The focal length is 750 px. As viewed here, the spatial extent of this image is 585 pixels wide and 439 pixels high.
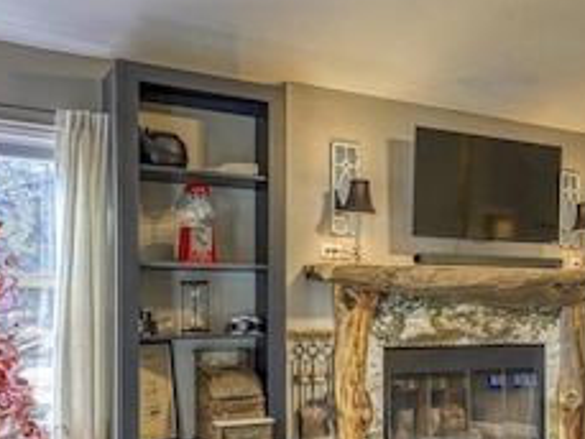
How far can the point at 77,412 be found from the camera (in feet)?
10.9

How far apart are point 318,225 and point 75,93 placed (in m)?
1.22

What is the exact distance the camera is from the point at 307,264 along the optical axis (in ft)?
12.7

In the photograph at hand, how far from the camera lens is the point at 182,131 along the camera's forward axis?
3.75 meters

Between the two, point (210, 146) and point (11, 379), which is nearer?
point (11, 379)

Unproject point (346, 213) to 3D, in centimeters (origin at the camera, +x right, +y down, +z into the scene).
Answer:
(29, -2, 391)

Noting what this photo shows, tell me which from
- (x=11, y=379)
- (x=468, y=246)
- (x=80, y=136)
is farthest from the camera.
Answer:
(x=468, y=246)

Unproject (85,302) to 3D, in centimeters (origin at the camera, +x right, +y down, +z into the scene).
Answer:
(-83, 37, 339)

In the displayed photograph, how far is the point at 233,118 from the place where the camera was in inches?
151

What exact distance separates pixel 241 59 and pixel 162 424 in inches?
68.0

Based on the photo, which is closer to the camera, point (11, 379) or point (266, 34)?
point (11, 379)

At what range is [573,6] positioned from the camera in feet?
11.8

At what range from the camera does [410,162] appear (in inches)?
166

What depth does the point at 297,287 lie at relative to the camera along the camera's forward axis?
387 cm

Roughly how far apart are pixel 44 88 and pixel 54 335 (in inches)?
40.8

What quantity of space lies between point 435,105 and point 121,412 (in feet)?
7.69

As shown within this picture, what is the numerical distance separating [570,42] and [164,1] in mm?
1978

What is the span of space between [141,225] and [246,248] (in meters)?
0.47

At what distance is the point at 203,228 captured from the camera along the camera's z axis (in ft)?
11.8

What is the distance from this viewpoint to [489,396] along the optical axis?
423 centimetres

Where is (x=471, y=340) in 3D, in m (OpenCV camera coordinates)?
(1.03, 0.69, 4.16)

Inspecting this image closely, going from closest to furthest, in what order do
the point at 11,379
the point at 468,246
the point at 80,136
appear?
the point at 11,379
the point at 80,136
the point at 468,246
